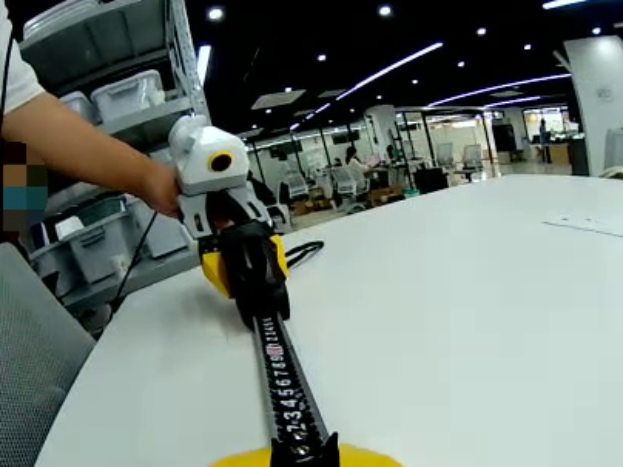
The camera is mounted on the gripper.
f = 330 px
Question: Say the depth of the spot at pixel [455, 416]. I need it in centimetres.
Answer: 11.5 centimetres

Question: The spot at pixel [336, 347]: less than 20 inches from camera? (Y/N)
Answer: Y

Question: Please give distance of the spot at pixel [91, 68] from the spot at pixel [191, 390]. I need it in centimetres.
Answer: 179.7 centimetres

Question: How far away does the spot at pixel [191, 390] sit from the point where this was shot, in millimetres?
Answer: 187 millimetres

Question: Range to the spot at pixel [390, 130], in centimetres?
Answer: 565.4 centimetres

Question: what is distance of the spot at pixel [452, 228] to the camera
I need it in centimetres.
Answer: 42.1 centimetres

